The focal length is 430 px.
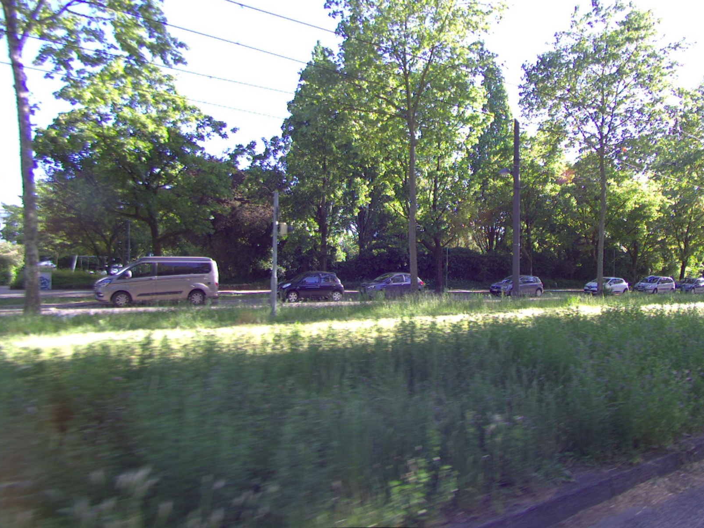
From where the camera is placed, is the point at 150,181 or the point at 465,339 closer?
the point at 465,339

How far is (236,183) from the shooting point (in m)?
27.1

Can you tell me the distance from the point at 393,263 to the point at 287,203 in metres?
12.4

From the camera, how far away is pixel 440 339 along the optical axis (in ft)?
18.3

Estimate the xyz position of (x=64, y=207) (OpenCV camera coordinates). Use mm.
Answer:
(-18600, -3549, 29451)

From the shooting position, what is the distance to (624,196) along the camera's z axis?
3334cm

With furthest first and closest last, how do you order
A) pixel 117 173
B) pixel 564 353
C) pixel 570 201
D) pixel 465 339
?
pixel 570 201 > pixel 117 173 > pixel 465 339 > pixel 564 353

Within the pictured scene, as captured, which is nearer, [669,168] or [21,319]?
[21,319]

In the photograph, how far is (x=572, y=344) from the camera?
496cm

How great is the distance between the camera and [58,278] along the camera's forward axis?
93.2 ft

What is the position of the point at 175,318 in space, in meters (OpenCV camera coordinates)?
(-4.32, 1.30, 10.96)

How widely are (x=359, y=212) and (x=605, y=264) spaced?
3119cm

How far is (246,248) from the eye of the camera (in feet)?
131

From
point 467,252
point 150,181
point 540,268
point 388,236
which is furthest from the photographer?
point 540,268

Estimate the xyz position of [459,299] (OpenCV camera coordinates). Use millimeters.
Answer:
(4222, 1361, 16778)

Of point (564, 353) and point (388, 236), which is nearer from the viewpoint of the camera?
point (564, 353)

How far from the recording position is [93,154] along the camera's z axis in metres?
22.1

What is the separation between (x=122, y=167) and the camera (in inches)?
803

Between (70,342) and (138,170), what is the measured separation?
13.9 metres

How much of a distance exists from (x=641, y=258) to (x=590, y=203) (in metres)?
20.8

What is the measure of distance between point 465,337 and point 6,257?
143 ft

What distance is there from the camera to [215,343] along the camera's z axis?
761 cm

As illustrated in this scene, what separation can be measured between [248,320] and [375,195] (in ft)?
88.2
